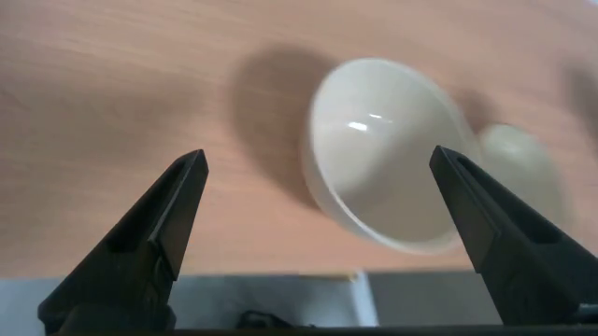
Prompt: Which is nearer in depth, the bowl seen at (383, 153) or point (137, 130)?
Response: point (137, 130)

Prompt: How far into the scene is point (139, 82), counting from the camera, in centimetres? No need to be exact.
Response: 21 centimetres

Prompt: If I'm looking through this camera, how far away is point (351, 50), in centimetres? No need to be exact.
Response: 31 centimetres

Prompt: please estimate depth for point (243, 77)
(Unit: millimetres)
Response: 245 millimetres

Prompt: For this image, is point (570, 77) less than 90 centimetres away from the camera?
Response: yes

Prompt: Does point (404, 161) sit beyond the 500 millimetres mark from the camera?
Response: no

